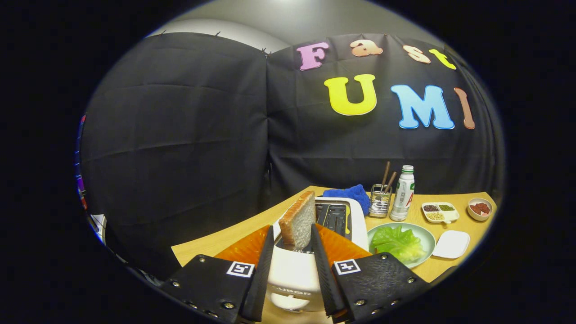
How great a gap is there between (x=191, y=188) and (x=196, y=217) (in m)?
0.191

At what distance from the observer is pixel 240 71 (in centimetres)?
79.5

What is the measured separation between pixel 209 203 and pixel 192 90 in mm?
756

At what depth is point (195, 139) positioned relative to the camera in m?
0.649

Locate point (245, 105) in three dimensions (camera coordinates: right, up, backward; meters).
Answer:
(-0.318, 0.485, -0.882)

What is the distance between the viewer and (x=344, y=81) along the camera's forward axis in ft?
2.368

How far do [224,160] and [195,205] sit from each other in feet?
1.142

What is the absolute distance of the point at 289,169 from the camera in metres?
1.036

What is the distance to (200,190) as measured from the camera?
68.7 cm

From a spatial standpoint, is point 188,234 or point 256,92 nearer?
point 188,234

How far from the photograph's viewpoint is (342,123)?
2.567 feet

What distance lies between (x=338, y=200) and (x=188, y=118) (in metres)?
0.804

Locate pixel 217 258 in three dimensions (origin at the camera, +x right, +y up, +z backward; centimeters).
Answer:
(-4.4, -6.1, -6.3)

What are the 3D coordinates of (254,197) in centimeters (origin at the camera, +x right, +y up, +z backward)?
(-26.7, -24.1, -101.0)

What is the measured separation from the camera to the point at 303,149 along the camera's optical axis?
3.107 feet

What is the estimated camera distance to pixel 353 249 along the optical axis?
0.081m

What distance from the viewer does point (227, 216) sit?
0.827m

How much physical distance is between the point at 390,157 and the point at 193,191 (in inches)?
42.23

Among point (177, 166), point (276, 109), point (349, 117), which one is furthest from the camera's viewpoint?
point (276, 109)

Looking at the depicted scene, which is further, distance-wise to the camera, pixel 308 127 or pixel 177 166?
pixel 308 127

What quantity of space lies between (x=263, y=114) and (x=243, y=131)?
247 millimetres

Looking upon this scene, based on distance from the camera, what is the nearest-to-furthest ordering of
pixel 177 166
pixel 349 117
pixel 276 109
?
pixel 177 166
pixel 349 117
pixel 276 109

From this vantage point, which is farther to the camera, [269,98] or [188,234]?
[269,98]
